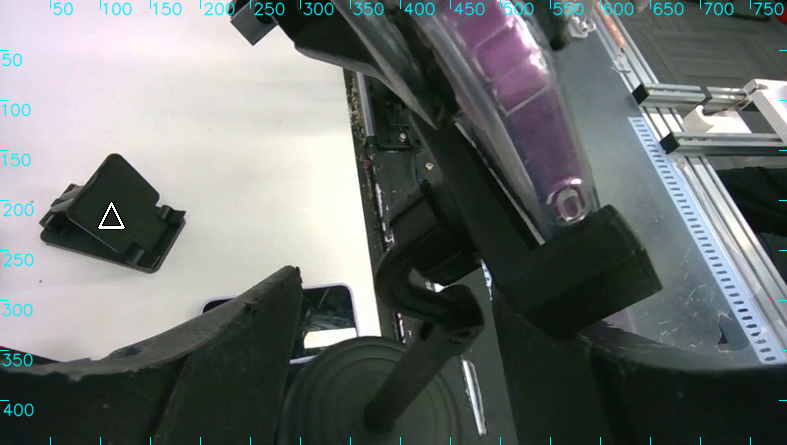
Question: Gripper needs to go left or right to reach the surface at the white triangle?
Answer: Left.

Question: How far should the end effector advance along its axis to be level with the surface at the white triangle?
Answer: The surface at the white triangle: 14.9 centimeters.

